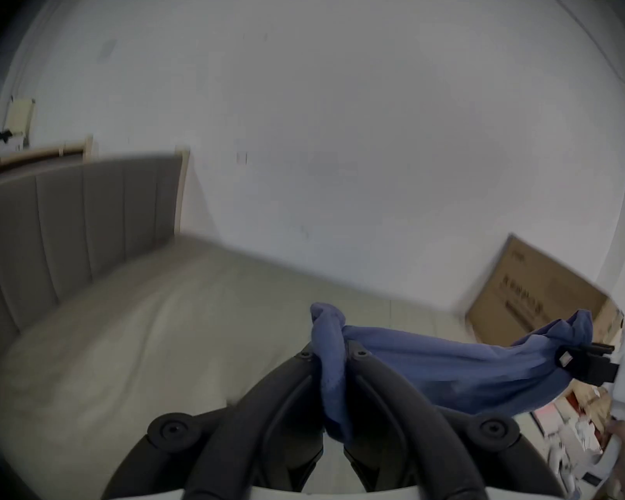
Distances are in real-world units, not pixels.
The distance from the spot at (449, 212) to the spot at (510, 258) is 395 mm.
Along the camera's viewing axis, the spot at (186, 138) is 797 mm out.
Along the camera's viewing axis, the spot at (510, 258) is 737 mm out.
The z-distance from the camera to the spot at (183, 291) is 584 mm.
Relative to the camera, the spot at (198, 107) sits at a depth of 744 mm.
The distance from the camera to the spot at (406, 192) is 785 mm.
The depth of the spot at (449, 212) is 786 mm.
